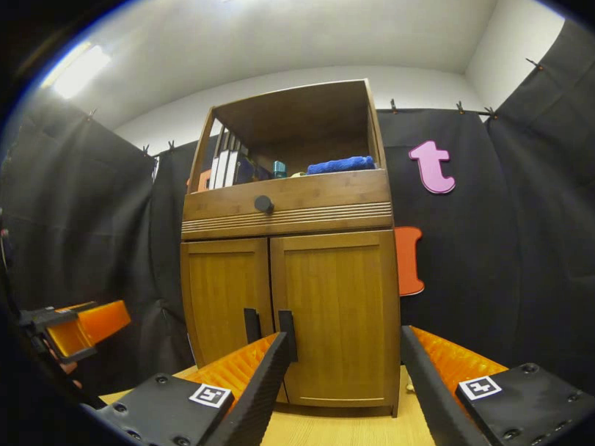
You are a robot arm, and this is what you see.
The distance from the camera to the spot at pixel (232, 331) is 53.2 centimetres.
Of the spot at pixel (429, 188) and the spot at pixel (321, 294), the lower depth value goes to the spot at pixel (321, 294).
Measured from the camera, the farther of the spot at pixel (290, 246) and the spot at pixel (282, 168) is the spot at pixel (282, 168).
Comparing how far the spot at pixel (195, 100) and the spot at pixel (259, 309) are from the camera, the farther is the spot at pixel (195, 100).
